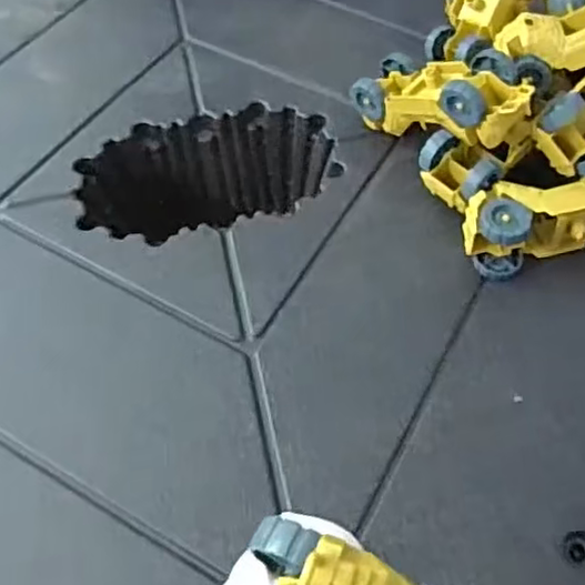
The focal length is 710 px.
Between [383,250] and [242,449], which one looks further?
[383,250]

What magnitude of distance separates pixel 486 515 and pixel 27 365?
331 millimetres

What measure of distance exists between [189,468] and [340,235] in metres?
0.209

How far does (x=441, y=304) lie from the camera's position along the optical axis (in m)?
0.555

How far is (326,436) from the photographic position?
51.9cm

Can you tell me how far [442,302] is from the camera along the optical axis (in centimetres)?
55.5

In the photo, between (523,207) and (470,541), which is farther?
(523,207)

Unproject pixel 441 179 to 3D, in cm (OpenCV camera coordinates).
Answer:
(12.6, -9.5, 58.2)

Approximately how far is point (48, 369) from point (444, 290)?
0.963ft

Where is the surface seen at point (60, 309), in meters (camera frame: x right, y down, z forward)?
(-0.168, 0.008, 0.566)

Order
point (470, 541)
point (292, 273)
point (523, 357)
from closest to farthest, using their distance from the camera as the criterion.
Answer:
1. point (470, 541)
2. point (523, 357)
3. point (292, 273)

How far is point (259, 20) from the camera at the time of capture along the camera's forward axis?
0.734 m

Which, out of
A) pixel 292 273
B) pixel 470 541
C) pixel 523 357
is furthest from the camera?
pixel 292 273

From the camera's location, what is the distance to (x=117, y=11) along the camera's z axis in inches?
29.26

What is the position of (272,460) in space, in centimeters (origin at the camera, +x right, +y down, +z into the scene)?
(-1.0, 10.9, 51.3)

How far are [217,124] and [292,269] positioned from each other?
0.177 metres

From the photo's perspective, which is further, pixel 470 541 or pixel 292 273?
pixel 292 273

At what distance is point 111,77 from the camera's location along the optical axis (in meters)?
0.709

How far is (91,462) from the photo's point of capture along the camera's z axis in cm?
51.3

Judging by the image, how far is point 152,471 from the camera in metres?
0.511

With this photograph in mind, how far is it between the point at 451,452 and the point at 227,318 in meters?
0.192

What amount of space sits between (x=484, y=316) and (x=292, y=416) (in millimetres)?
161

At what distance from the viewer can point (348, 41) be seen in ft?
2.302
